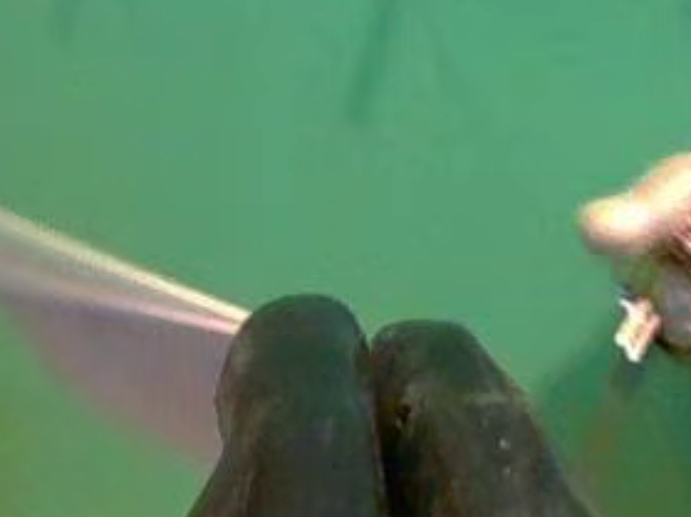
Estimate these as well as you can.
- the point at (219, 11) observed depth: 10.5 in
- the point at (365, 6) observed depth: 9.7 in
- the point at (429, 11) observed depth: 9.4 in
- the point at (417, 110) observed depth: 9.7 in
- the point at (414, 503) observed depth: 2.7 in
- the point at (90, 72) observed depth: 11.7 in
